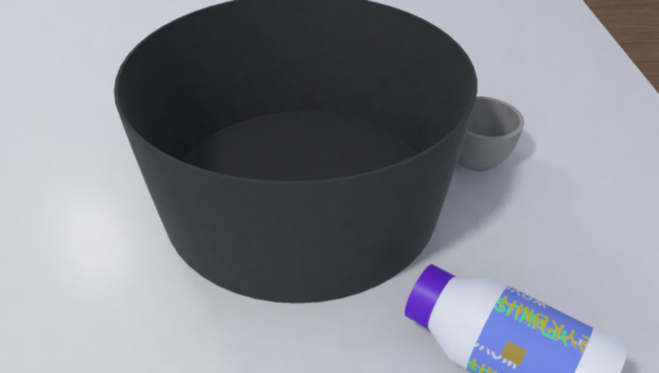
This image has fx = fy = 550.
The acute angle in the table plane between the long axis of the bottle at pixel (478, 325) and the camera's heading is 55 deg.
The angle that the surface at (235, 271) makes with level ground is 85 deg.
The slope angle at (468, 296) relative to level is 30 deg.
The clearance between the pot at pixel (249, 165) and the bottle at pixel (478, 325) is 0.02 metres.
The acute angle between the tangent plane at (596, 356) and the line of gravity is 83 deg.
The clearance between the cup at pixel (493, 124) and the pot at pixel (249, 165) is 0.01 metres.
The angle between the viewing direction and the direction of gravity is 48 deg.
